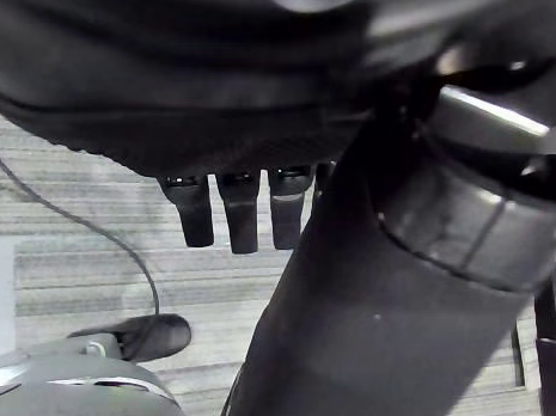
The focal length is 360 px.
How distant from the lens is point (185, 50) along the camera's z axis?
50 mm

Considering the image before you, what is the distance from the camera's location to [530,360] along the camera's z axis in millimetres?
725

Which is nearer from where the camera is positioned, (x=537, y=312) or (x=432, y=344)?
(x=432, y=344)

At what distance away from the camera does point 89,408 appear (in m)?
0.09

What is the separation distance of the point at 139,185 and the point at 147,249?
4.37 inches

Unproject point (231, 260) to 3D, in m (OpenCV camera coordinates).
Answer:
(-0.085, 0.096, 0.647)

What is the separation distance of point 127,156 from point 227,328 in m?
0.59

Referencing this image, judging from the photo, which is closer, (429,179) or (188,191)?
(429,179)

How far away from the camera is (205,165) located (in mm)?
88

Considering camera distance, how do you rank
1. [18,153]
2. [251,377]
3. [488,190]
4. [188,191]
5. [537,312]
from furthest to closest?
1. [537,312]
2. [18,153]
3. [188,191]
4. [251,377]
5. [488,190]

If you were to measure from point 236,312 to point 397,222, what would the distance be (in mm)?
625

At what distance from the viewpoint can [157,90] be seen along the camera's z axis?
5.6 centimetres

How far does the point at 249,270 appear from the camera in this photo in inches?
25.72

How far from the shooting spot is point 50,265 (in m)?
0.57

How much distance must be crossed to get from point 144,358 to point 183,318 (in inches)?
3.37

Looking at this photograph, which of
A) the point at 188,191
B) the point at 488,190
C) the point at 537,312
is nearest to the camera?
the point at 488,190

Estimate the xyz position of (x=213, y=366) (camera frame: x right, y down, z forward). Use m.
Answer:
(-0.113, 0.279, 0.604)

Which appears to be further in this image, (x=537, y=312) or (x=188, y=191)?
(x=537, y=312)

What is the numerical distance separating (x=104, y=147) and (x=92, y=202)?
59.8 centimetres

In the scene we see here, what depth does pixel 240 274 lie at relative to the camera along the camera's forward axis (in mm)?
647

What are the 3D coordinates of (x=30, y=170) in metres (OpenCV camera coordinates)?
(-0.405, -0.060, 0.588)

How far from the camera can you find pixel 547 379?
28.07 inches

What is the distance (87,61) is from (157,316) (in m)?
0.57
